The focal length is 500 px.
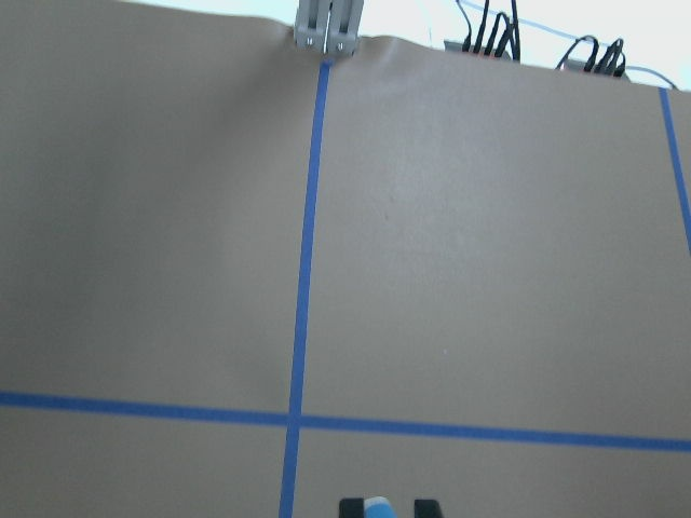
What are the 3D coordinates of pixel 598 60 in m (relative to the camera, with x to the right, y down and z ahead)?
(0.349, -0.271, 0.685)

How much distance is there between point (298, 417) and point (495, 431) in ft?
0.540

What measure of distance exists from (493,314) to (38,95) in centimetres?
47.4

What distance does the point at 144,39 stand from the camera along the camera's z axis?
0.509 m

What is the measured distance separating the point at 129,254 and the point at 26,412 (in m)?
0.143

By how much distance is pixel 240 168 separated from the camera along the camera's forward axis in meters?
0.473

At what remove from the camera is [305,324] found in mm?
427

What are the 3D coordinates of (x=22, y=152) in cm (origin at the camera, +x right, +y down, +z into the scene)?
(-29.2, -9.4, 44.8)

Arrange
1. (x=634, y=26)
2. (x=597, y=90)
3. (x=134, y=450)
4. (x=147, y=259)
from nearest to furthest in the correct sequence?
(x=134, y=450), (x=147, y=259), (x=597, y=90), (x=634, y=26)

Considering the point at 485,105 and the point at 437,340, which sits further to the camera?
the point at 485,105

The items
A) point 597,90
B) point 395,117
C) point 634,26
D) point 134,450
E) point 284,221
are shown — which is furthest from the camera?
point 634,26

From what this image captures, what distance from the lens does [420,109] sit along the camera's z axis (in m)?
0.527

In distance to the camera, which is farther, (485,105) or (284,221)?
(485,105)

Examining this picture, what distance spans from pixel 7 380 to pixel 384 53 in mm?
469

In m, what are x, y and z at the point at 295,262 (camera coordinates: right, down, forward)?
(-0.045, 0.005, 0.447)

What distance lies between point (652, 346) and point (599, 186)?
17.1cm

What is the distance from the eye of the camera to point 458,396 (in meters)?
0.423

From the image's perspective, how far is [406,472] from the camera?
1.298 feet

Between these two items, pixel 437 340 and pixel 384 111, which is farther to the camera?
pixel 384 111

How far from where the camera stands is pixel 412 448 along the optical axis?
1.321 feet

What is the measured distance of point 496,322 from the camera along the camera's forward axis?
1.485ft

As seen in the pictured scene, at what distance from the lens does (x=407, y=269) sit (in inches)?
18.08

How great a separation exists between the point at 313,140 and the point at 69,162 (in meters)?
0.225
